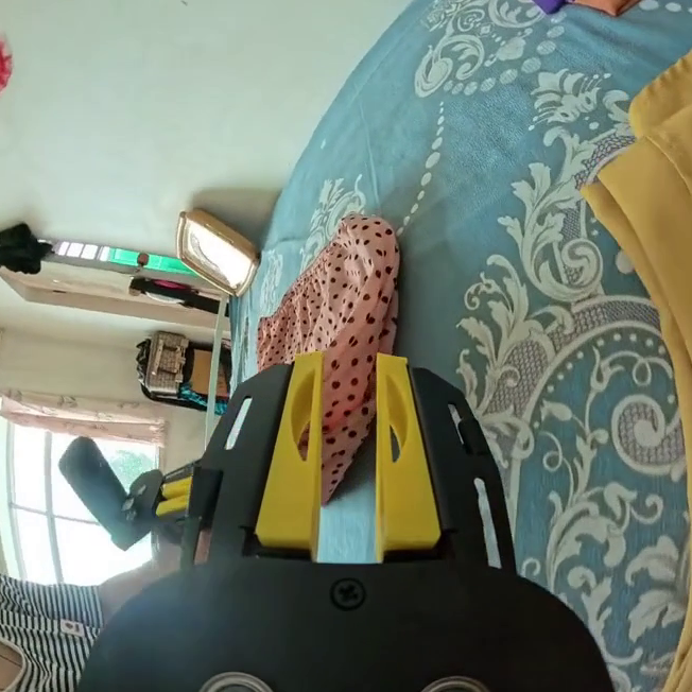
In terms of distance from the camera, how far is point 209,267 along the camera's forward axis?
139.6 cm

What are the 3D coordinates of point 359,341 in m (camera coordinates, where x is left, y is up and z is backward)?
(-0.012, 0.005, -0.282)

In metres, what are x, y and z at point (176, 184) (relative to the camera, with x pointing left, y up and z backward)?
(0.641, 0.623, -0.944)

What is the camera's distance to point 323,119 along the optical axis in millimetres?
696

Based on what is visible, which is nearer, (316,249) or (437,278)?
(437,278)

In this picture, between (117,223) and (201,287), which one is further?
(201,287)

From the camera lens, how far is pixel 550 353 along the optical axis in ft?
0.512

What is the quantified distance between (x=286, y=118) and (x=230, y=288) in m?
0.915

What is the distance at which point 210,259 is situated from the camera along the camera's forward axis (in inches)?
51.76

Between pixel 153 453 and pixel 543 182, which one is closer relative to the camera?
pixel 543 182

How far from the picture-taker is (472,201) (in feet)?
0.756

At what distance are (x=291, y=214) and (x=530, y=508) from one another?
86.4cm

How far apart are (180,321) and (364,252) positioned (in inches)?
103.48

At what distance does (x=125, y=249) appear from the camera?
1.331 meters

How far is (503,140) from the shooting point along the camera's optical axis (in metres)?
0.202

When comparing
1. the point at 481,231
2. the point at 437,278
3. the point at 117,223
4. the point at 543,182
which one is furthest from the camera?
the point at 117,223

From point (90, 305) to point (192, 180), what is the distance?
6.668 feet

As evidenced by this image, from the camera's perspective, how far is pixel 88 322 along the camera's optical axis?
7.882ft

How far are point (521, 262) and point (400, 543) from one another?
195mm

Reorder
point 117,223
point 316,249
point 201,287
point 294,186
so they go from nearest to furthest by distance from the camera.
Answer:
point 316,249 < point 294,186 < point 117,223 < point 201,287

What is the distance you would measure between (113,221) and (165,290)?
496mm

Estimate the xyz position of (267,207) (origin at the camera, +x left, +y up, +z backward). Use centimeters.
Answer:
(31.1, 55.6, -110.7)

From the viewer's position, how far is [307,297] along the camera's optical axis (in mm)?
542
